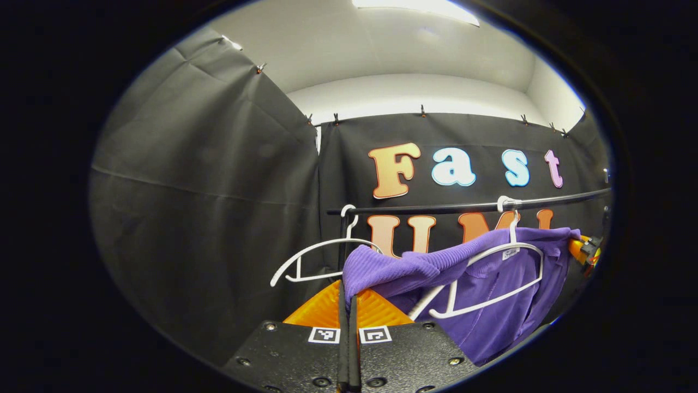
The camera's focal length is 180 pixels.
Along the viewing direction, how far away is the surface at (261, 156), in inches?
21.3in or so.
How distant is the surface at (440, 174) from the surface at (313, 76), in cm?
Close to 250.5cm.
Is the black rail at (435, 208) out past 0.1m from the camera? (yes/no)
yes
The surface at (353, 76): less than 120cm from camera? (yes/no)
no
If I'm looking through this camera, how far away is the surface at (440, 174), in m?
Looks like 0.745m.
